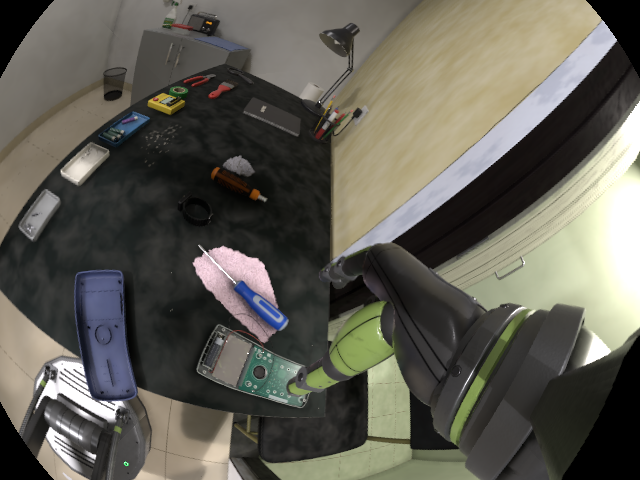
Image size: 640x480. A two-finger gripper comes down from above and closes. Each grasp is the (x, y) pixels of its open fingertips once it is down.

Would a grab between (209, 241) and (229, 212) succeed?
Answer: No

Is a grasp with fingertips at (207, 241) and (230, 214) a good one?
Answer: No

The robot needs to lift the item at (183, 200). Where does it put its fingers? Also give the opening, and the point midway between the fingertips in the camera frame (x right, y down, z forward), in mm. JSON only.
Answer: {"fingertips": [[175, 201], [213, 228]], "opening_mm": 88, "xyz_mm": [-220, -44, 329]}

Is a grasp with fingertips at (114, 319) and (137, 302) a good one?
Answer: Yes

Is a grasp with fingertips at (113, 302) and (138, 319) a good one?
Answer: No

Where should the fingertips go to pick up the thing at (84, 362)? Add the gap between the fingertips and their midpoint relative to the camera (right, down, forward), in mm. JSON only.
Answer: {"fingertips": [[68, 330], [97, 347]], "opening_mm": 54, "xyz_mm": [-309, 129, 133]}

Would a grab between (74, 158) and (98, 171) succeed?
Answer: Yes

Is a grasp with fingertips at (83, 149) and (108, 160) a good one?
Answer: Yes

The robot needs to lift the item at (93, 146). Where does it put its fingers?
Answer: [[55, 177], [76, 171]]

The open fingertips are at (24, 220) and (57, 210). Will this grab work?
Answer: No

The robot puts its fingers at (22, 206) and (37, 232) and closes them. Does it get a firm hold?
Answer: No

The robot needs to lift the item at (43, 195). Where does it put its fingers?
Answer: [[32, 204], [50, 228]]

